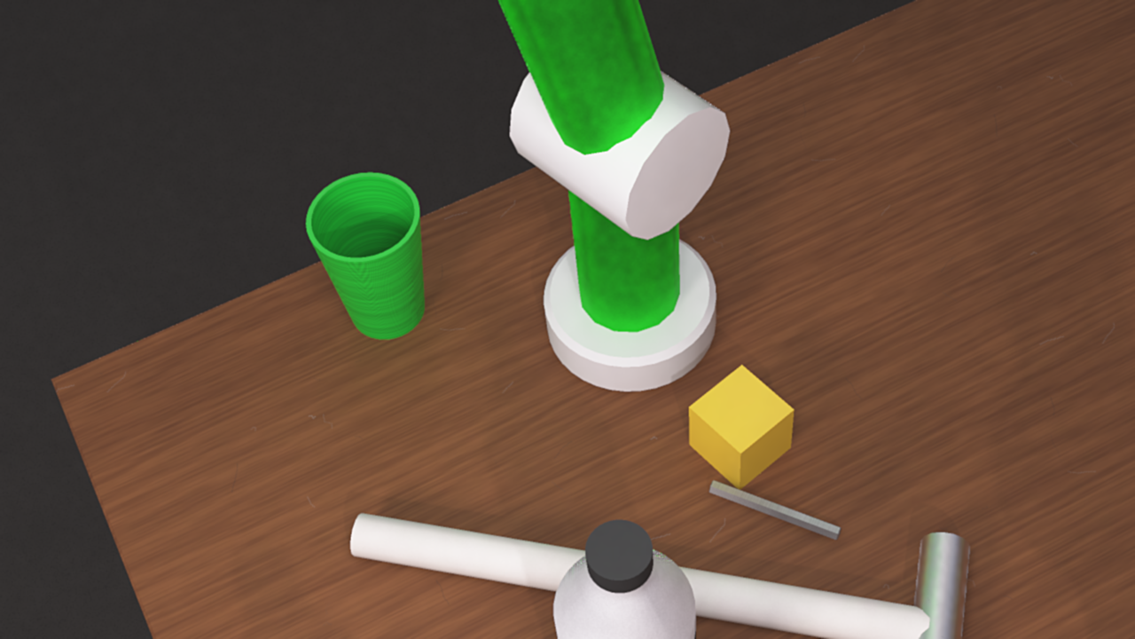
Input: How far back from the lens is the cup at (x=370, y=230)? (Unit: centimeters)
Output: I'd say 102.3 cm.
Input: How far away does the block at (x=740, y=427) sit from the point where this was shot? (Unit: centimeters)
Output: Close to 93.0 cm.
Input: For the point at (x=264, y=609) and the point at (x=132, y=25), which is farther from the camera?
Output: The point at (x=132, y=25), I'd say.
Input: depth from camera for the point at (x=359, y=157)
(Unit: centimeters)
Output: Close to 215.4 cm.
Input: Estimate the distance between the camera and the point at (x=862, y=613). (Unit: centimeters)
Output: Looks like 87.7 cm.
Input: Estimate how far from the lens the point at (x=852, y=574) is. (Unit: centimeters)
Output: I'd estimate 91.9 cm.
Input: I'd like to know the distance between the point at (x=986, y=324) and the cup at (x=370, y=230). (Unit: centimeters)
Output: That's roughly 38.9 cm.
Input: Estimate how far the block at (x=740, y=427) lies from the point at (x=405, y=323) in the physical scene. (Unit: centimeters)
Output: Looks like 23.1 cm.
